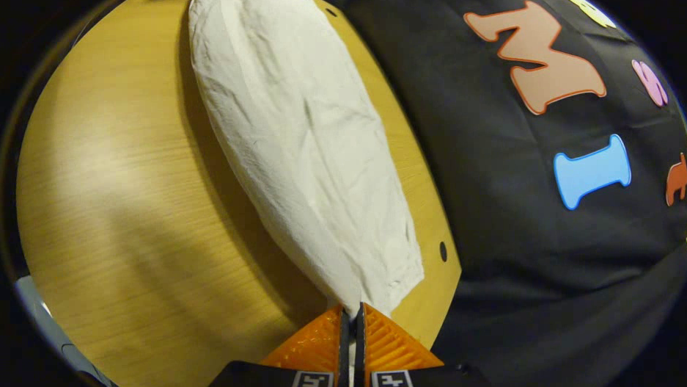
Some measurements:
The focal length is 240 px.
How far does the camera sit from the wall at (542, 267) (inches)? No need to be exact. Approximately 21 in
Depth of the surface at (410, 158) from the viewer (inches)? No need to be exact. Approximately 23 in
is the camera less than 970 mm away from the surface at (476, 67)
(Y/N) Y
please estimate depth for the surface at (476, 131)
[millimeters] Approximately 570 mm
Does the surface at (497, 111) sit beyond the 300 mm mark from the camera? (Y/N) Y
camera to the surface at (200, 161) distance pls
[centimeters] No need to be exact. Approximately 15 cm
